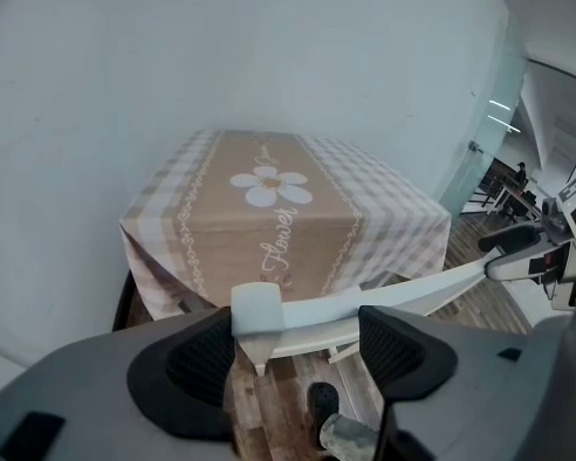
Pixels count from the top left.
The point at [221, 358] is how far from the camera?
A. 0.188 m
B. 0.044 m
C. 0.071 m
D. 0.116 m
C. 0.071 m
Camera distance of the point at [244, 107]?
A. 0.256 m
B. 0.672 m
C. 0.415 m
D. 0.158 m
B. 0.672 m
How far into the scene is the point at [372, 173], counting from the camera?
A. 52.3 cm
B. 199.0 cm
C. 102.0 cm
A. 52.3 cm
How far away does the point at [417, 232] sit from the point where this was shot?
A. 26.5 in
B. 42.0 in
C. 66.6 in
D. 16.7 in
D. 16.7 in
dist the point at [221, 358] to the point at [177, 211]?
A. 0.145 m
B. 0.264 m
B. 0.264 m
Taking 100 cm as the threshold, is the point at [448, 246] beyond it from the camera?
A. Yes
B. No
A. Yes
